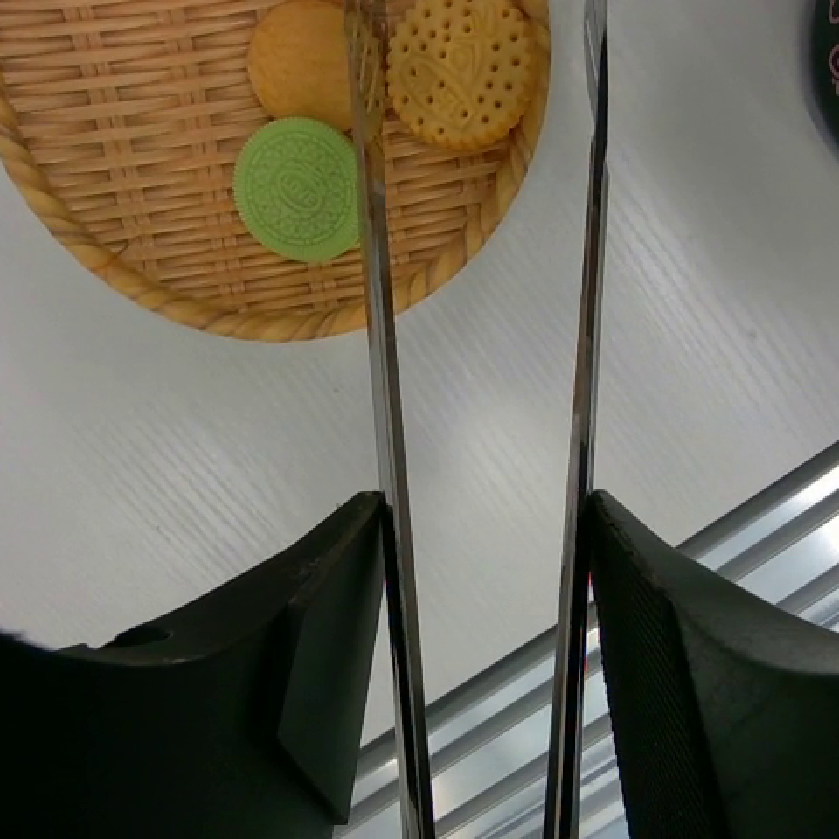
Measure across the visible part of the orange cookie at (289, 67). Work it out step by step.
Physical size ~ 3.1 cm
Edge pixels: (249, 70), (346, 64)
Size in pixels = sqrt((346 - 249)**2 + (70 - 64)**2) = 97 px
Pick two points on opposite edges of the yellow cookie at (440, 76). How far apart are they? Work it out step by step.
Physical size ~ 4.7 cm
Edge pixels: (387, 76), (537, 76)
Size in pixels = 537 - 387 = 150 px
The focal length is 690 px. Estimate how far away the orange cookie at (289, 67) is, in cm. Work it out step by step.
Depth = focal length * physical size / size in pixels = 690 * 3.1 / 97 = 22.1 cm
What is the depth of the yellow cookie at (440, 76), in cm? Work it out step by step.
Depth = focal length * physical size / size in pixels = 690 * 4.7 / 150 = 21.6 cm
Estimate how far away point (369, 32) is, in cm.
21.4
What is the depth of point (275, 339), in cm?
22.9
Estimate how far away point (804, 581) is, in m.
0.287
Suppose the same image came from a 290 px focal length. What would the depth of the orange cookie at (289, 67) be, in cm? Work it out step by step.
Depth = focal length * physical size / size in pixels = 290 * 3.1 / 97 = 9.3 cm
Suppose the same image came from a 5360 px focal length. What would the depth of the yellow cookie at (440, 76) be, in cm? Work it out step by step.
Depth = focal length * physical size / size in pixels = 5360 * 4.7 / 150 = 167.9 cm
